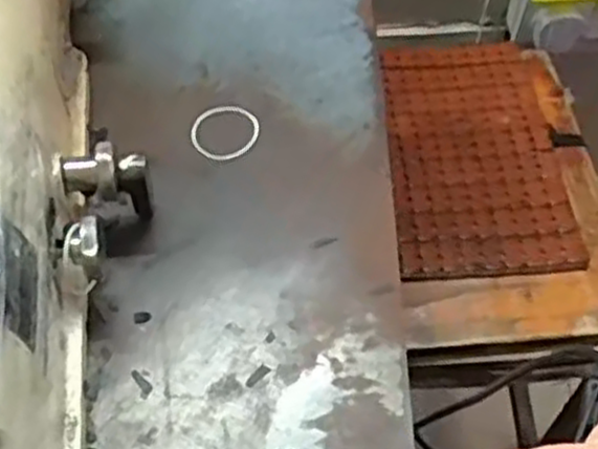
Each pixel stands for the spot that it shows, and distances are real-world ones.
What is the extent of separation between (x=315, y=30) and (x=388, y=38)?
0.917 feet

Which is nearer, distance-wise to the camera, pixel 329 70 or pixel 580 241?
pixel 329 70

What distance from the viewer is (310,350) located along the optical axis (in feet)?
1.559

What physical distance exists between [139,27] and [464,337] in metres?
0.353

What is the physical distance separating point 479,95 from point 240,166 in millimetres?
347

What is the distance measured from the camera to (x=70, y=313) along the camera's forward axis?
458mm

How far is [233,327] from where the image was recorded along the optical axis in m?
0.481

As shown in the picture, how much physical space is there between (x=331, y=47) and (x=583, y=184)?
0.945ft

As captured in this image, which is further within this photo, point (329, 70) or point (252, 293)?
point (329, 70)

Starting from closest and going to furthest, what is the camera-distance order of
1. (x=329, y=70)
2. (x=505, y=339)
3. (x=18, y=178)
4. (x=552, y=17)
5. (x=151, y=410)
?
1. (x=18, y=178)
2. (x=151, y=410)
3. (x=329, y=70)
4. (x=505, y=339)
5. (x=552, y=17)

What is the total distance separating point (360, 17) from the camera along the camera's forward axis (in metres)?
0.627

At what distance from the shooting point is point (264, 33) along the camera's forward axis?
0.615 metres

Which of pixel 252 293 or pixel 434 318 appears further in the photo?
pixel 434 318

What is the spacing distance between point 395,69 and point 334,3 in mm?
202

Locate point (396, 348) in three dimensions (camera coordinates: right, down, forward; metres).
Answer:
(0.055, 0.070, 0.475)

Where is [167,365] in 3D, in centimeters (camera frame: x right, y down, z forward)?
(-7.3, 7.8, 46.5)

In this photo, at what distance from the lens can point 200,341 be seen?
47.5 cm

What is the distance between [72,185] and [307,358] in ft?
0.545

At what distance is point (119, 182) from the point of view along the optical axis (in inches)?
18.76

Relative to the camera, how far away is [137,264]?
1.646 feet

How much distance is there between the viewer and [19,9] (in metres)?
0.467

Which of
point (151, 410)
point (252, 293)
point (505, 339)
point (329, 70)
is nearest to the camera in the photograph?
point (151, 410)

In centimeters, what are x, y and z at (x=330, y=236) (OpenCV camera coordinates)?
(1.9, 0.7, 52.0)
